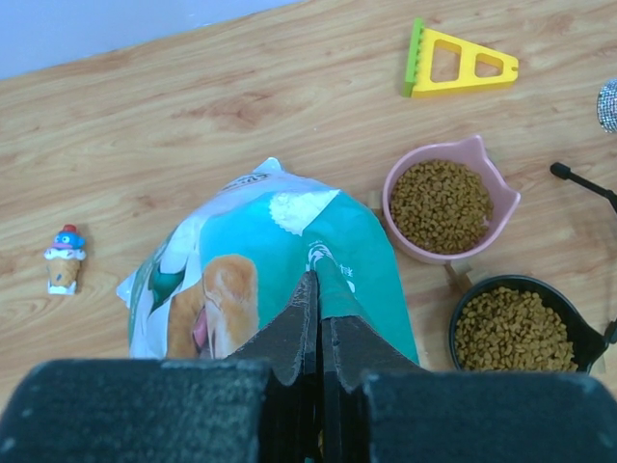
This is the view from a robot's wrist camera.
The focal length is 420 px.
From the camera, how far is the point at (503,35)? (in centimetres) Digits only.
53.3
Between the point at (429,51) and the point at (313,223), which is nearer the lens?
point at (313,223)
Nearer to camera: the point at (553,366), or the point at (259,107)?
point at (553,366)
